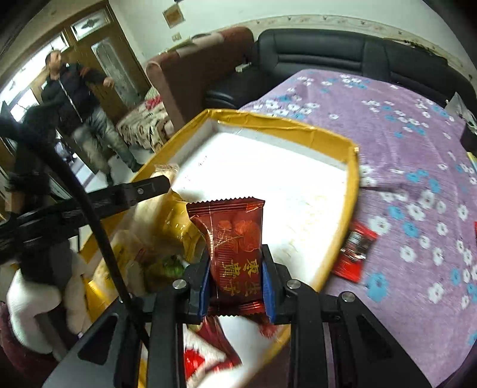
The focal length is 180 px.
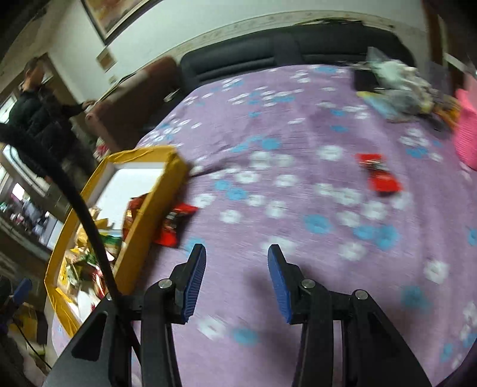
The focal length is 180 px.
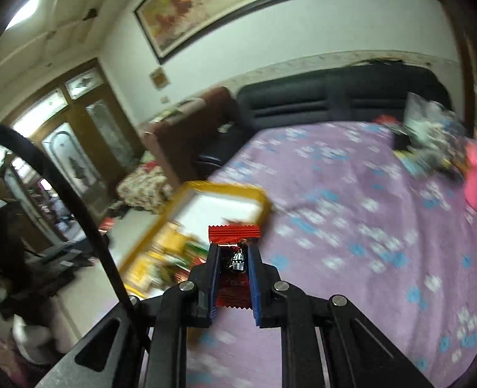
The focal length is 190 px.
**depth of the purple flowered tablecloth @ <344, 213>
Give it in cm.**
29.6

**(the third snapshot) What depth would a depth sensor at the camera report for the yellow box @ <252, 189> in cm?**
38.9

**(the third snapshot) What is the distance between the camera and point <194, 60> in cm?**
160.6

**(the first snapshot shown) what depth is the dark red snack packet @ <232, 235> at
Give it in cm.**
9.8

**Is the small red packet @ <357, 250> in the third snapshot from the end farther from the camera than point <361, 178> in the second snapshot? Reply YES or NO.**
NO

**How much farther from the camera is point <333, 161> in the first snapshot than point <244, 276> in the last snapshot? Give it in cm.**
8.4

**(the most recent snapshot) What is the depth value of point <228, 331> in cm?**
21.7

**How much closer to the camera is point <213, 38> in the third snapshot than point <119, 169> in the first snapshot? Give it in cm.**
53.9

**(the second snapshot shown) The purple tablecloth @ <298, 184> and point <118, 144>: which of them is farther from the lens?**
point <118, 144>

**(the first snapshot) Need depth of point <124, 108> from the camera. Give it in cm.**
215.8

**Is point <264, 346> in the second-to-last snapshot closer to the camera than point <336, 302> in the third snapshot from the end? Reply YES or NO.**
NO

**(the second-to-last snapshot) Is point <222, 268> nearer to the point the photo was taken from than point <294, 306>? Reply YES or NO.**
NO

